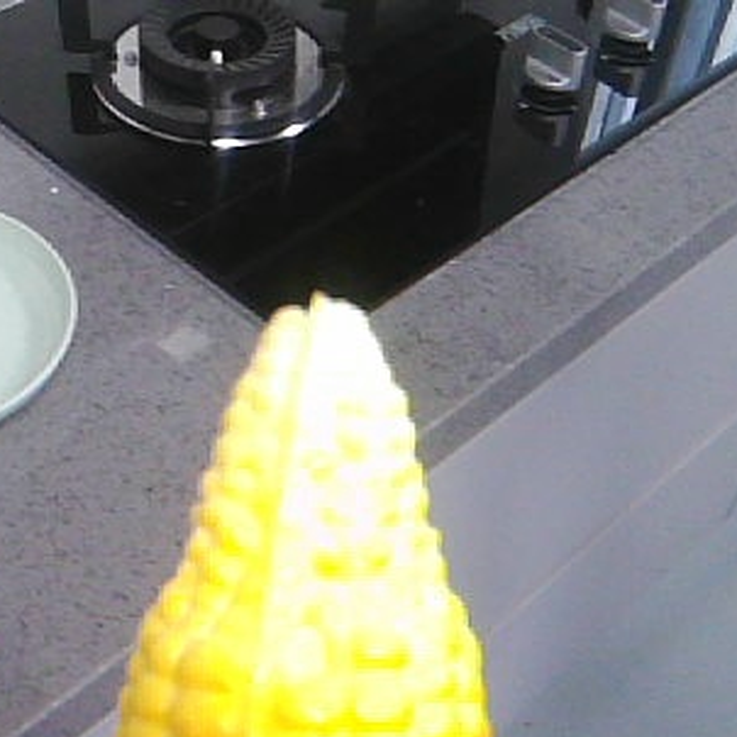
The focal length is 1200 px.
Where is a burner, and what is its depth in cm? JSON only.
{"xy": [215, 71], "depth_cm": 80.7}
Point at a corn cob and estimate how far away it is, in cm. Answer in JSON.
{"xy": [303, 696], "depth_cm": 10.4}
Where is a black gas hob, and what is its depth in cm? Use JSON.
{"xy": [303, 145], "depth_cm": 81.6}
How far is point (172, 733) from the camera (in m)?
0.108
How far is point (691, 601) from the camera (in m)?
1.616
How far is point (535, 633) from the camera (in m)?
1.115
